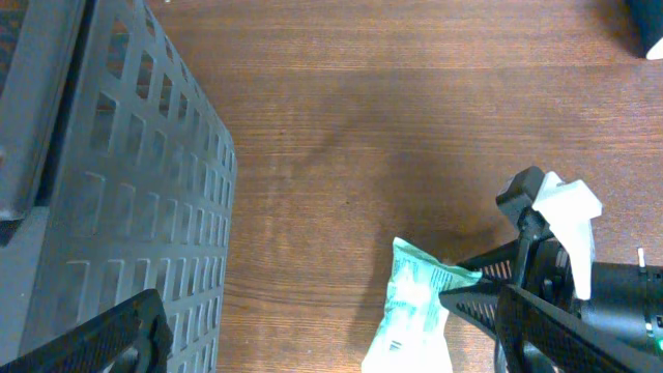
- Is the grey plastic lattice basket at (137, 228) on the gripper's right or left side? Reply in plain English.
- To center on the grey plastic lattice basket at (137, 228), the arm must translate left.
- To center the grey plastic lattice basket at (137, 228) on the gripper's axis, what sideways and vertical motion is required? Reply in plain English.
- To center the grey plastic lattice basket at (137, 228) on the tool axis, the gripper moves 10.1 cm left and 2.4 cm down.
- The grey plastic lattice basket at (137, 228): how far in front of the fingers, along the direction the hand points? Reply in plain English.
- In the pointing direction, the distance still to close between the jaws and the grey plastic lattice basket at (137, 228) is 7.6 cm.
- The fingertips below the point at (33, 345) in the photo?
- No.
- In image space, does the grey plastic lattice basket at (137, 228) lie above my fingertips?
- Yes.
